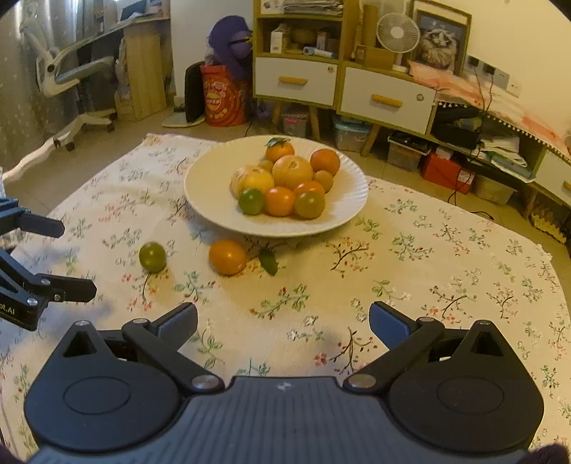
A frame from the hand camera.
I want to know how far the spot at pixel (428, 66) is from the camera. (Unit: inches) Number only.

32.3

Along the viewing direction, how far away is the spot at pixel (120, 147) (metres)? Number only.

1.192

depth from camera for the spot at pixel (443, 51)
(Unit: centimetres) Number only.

77.4

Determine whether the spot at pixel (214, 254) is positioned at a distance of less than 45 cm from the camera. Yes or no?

yes

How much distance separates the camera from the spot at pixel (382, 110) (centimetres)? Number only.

89.9

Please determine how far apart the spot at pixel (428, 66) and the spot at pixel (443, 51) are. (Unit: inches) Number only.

5.2

